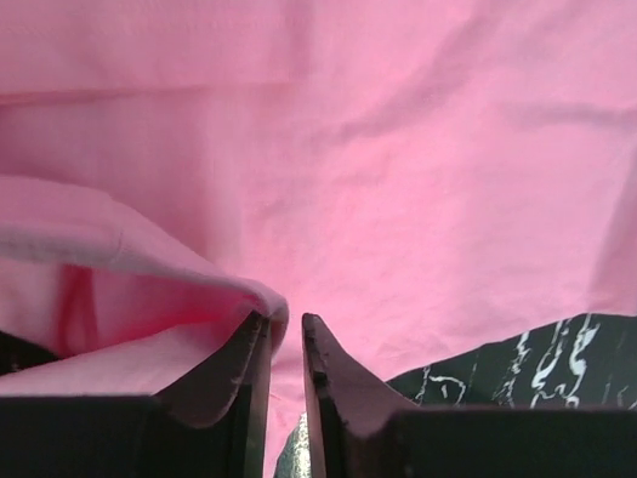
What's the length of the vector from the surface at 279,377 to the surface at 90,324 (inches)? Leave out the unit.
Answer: 3.3
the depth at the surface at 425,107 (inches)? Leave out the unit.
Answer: 7.7
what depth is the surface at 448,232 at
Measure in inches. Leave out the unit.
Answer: 9.1
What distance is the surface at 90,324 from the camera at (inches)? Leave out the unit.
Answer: 6.0
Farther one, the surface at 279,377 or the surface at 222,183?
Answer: surface at 279,377
